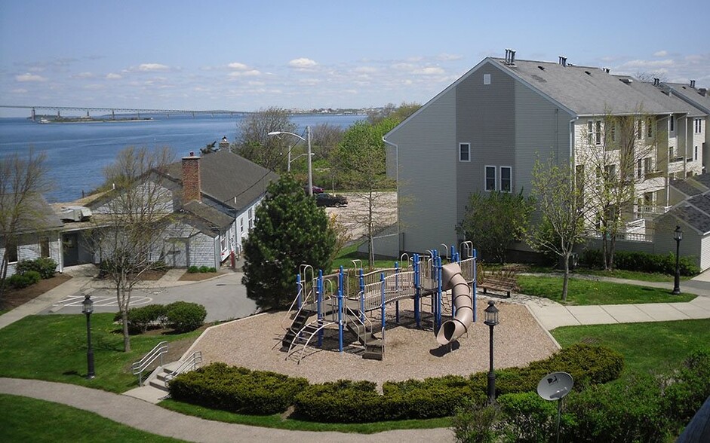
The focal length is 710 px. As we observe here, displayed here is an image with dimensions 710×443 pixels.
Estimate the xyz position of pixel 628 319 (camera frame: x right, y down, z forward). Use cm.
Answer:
(1008, 360, 2612)

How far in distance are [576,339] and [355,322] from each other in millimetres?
7460

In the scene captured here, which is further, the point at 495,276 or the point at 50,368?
the point at 495,276

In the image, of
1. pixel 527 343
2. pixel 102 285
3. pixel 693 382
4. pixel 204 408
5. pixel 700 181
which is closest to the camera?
pixel 693 382

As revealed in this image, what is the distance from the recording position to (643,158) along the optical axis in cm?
3819

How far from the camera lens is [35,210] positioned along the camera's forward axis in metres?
37.3

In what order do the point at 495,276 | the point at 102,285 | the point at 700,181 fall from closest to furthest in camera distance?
the point at 495,276
the point at 102,285
the point at 700,181

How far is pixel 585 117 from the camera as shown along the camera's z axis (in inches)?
1468

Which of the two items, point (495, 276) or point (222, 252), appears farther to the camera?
point (222, 252)

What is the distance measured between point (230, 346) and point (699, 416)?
18.1m

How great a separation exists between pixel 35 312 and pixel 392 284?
18.1 m

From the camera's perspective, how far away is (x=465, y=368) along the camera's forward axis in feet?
69.2

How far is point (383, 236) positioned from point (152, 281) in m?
14.4

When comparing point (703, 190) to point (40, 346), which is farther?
point (703, 190)

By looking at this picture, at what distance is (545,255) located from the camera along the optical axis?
37875 millimetres

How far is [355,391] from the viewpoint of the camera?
1847cm

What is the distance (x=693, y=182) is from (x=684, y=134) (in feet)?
21.0

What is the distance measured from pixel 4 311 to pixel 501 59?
29.2 meters

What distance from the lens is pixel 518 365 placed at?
21125 mm

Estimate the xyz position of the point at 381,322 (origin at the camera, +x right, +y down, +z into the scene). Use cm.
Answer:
(91, 348, 2452)

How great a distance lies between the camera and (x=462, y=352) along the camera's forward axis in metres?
22.5

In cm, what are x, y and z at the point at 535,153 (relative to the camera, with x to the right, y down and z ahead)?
(970, -367, 3819)

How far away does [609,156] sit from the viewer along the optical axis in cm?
3659
